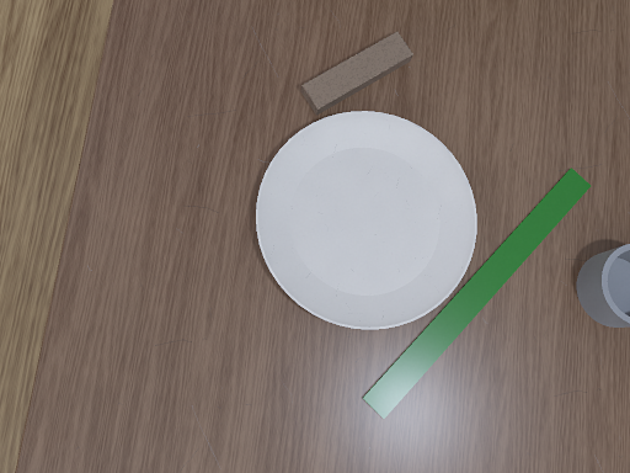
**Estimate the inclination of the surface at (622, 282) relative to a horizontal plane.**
0 degrees

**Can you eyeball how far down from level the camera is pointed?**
79 degrees

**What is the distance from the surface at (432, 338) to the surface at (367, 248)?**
92 millimeters

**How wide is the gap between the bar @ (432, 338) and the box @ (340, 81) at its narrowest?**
171 millimeters

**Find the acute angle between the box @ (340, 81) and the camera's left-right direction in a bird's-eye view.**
32 degrees

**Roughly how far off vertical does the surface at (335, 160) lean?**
90 degrees

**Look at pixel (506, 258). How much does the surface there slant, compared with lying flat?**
0 degrees

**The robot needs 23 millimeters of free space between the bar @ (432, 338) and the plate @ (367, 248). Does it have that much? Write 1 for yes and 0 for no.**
0

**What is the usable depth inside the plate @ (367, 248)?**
13 millimeters

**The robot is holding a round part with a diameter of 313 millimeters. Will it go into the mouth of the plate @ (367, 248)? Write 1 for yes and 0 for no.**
0

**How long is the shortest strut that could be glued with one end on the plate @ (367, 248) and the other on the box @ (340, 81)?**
10 millimeters

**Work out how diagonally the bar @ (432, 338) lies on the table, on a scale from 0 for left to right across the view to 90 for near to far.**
46 degrees

